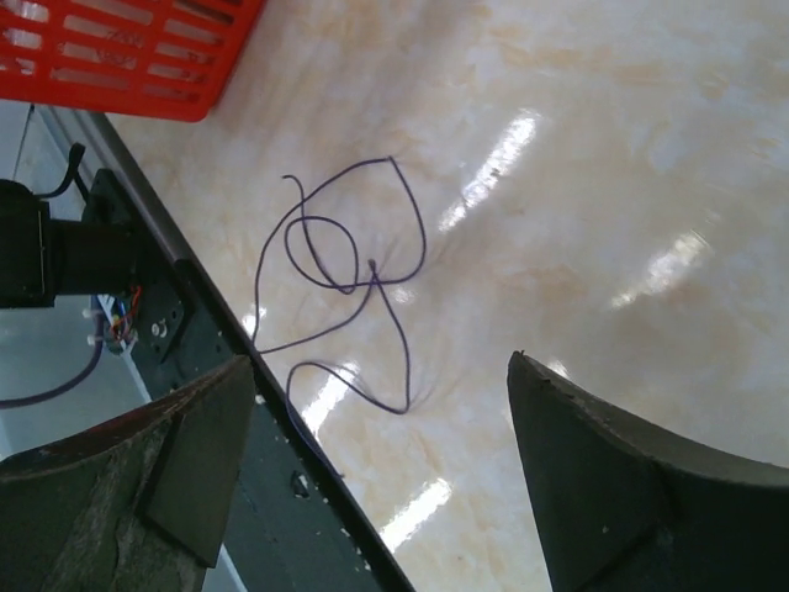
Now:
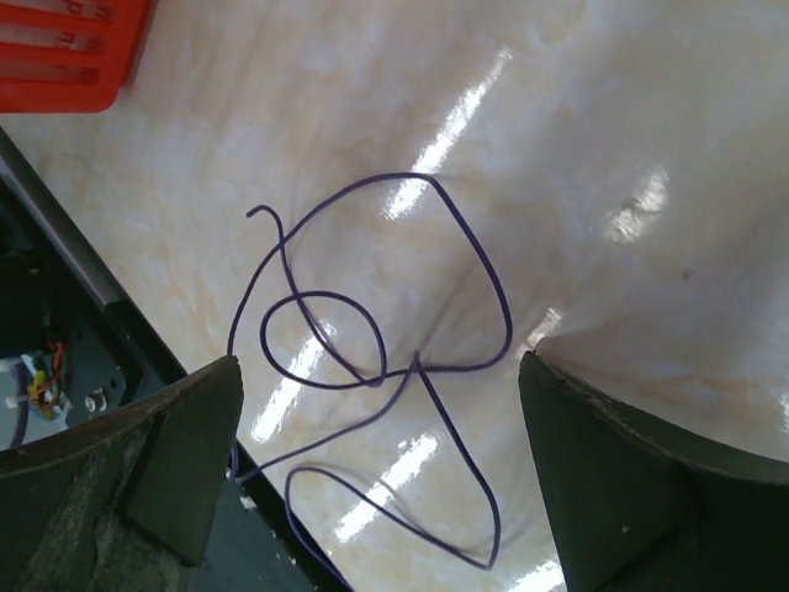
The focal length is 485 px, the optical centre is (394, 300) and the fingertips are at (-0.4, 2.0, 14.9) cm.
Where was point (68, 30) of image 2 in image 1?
[187, 69]
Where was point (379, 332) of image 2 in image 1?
[356, 248]
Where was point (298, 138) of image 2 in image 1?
[320, 140]
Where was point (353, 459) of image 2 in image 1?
[334, 353]
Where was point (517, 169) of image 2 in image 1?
[439, 155]
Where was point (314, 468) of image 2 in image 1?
[309, 362]
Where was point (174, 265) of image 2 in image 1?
[229, 228]
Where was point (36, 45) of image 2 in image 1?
[166, 77]
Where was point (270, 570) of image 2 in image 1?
[271, 450]
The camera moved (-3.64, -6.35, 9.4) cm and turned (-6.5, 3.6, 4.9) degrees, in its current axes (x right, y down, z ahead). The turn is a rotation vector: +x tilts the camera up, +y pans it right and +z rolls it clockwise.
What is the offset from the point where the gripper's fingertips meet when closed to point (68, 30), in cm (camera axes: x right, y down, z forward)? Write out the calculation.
In image 1: (187, 69)
Lens distortion: small
Without the rotation = (187, 69) rotated by (6.5, -3.6, -4.9) degrees = (112, 11)
Parallax in x = 112 - 68 = 44 px
Pixels from centre = 112 - 394 = -282 px
Depth = (focal length × move right - pixels from centre × move ahead) / parallax = (485 × (-3.64) - (-282) × 9.4) / 44 = (-1765.4 - (-2650.8)) / 44 = 885.4 / 44 = 20.1 cm
Right of the camera ≈ -13.7 cm
Down from the camera ≈ -11.4 cm
From the fingertips = (right, down, depth) - fingertips = (-13.7, -11.4, 20.1) - (-0.4, 2.0, 14.9) = (-13.3, -13.4, 5.2) cm
Between the fingers? no
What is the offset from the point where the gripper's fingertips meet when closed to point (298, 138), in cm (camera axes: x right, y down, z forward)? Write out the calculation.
In image 1: (320, 140)
Lens distortion: small
Without the rotation = (320, 140) rotated by (6.5, -3.6, -4.9) degrees = (268, 83)
Parallax in y = 83 - 138 = -55 px
Pixels from centre = 83 - 300 = -217 px
Depth = (focal length × move down - pixels from centre × move ahead) / parallax = (485 × (-6.35) - (-217) × 9.4) / (-55) = (-3079.75 - (-2039.8)) / (-55) = -1039.95 / (-55) = 18.9 cm
Right of the camera = (x - centre x) × depth / focal length = (298 - 394) × 18.9 / 485 = -3.7 cm
Down from the camera = (y - centre y) × depth / focal length = (138 - 300) × 18.9 / 485 = -6.3 cm
From the fingertips = (right, down, depth) - fingertips = (-3.7, -6.3, 18.9) - (-0.4, 2.0, 14.9) = (-3.3, -8.3, 4.0) cm
Between the fingers? no
